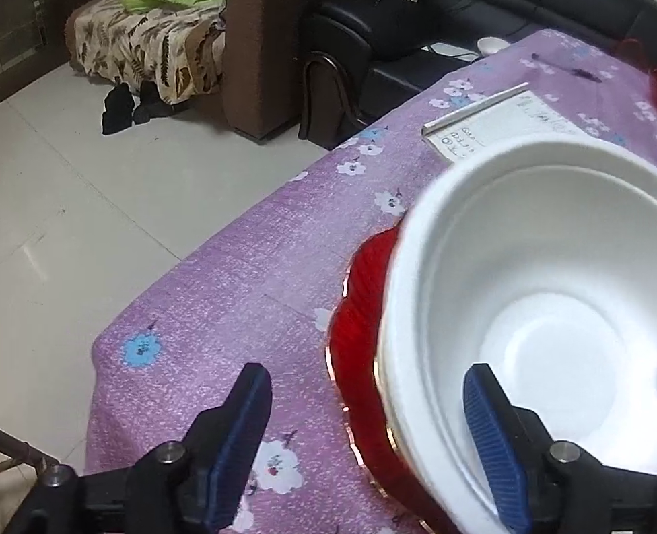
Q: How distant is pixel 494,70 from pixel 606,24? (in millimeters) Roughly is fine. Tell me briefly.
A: Best guess: 1150 millimetres.
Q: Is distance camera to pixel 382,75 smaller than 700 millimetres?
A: nope
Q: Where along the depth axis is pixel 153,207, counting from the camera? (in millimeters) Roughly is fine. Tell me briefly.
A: 1312 millimetres from the camera.
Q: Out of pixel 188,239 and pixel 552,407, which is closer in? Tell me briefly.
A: The nearer one is pixel 552,407.
